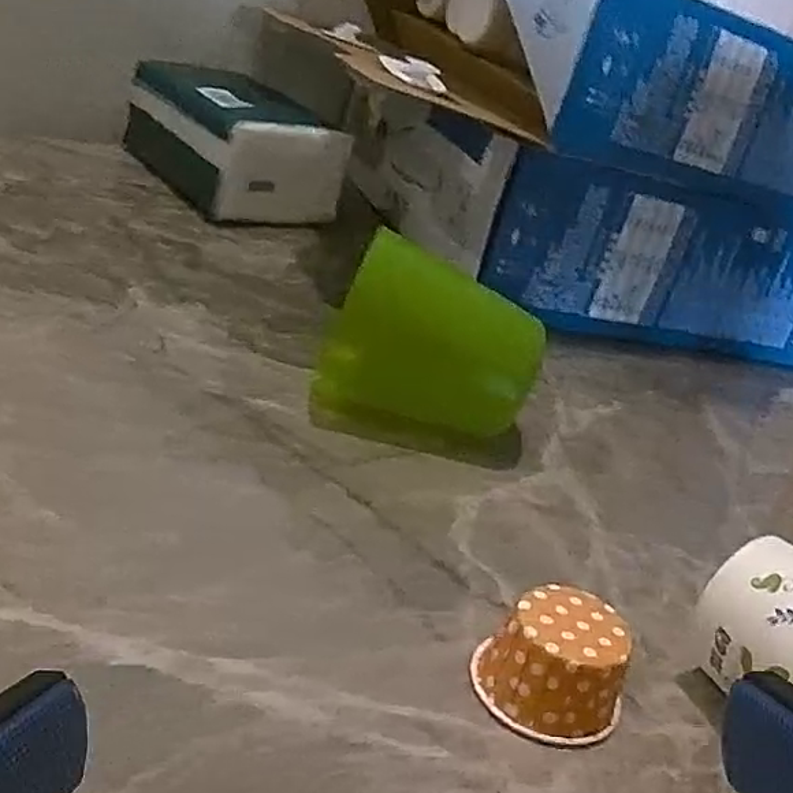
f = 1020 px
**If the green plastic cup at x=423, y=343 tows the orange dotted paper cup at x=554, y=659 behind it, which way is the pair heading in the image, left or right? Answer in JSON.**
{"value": "left"}

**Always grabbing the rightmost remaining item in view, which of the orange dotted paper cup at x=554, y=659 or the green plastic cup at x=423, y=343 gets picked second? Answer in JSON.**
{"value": "the green plastic cup"}

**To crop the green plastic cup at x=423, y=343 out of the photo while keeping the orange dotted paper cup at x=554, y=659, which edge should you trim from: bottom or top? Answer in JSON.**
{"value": "top"}

